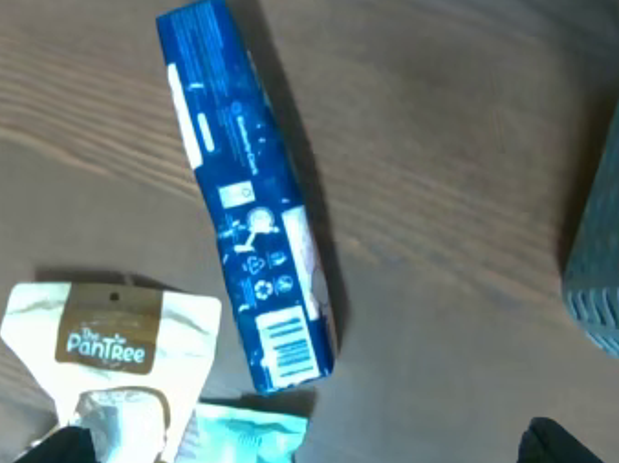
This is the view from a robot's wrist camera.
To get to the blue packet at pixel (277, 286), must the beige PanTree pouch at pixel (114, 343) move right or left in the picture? Right
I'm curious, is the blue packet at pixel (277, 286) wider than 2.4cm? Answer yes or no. Yes
